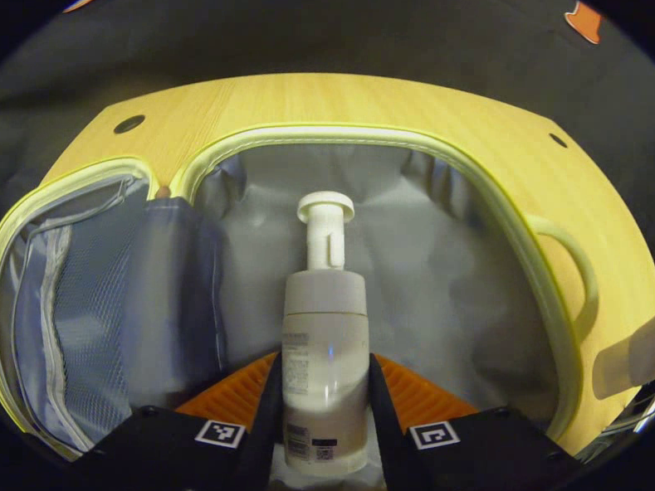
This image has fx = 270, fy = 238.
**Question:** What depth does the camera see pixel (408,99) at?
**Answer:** 17.3cm.

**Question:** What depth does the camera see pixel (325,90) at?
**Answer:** 16.6cm.

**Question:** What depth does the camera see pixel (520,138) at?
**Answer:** 16.8cm.

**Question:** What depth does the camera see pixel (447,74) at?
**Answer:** 17.6cm.

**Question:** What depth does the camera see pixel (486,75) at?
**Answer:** 17.0cm.

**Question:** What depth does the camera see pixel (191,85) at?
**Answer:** 16.1cm.

